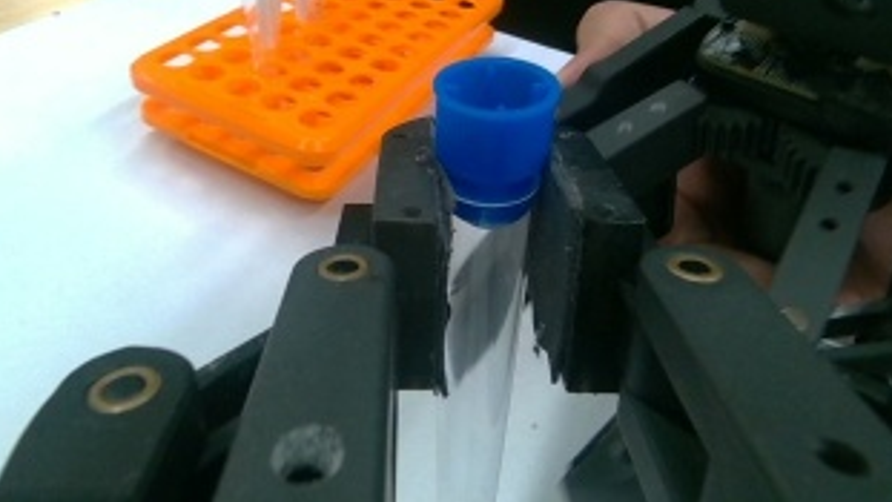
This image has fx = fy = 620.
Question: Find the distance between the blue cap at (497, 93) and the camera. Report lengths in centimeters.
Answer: 10.2 cm

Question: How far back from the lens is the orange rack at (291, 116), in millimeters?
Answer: 297 mm

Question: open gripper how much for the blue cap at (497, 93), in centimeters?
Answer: 1.7 cm

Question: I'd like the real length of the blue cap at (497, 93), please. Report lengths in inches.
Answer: 1.1 in

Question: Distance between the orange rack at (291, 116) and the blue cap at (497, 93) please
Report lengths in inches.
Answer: 8.2 in

